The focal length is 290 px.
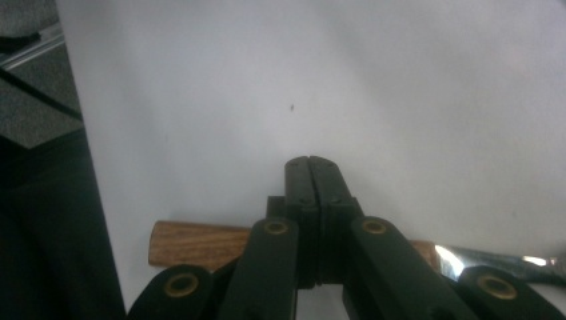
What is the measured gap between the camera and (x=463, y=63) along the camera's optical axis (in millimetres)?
120

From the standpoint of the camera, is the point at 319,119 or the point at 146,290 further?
the point at 319,119

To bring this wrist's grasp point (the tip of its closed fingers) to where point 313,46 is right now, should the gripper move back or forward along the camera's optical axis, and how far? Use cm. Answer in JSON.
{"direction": "forward", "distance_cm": 1.8}

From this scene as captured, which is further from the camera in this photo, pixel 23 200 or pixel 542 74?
pixel 23 200

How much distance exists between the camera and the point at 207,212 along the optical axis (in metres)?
0.115

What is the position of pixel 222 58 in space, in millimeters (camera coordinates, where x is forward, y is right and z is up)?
(135, -28, 48)

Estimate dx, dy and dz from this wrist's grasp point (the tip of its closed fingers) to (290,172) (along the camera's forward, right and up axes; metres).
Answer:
(-0.024, -0.007, 0.003)

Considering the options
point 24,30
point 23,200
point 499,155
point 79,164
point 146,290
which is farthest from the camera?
point 24,30

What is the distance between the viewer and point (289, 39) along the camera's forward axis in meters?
0.133

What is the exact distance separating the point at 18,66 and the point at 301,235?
135.9cm

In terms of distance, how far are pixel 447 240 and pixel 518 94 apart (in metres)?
0.066

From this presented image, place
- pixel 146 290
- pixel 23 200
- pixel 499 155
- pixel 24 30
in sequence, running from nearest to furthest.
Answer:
pixel 146 290, pixel 499 155, pixel 23 200, pixel 24 30

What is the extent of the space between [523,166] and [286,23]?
0.114 m

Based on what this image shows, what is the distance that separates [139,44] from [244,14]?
0.054 meters

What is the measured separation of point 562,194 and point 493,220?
26mm

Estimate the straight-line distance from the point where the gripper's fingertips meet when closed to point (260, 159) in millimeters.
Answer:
20

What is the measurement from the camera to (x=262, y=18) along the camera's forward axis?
138 mm

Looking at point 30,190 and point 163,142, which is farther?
point 30,190

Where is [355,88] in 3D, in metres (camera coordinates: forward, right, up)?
(0.122, 0.031, 0.030)

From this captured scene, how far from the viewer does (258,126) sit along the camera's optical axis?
12.3 cm

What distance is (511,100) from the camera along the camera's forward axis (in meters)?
0.113

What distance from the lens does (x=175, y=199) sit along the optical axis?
11.9 centimetres

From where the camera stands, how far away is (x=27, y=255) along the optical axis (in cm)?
15.8

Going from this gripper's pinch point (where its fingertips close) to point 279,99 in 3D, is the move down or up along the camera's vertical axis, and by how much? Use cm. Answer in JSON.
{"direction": "up", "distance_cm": 3.3}

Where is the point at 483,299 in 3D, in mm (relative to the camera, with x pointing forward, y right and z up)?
(52, 36, -25)

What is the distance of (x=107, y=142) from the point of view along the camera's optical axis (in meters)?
0.130

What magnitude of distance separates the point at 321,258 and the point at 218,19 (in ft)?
0.401
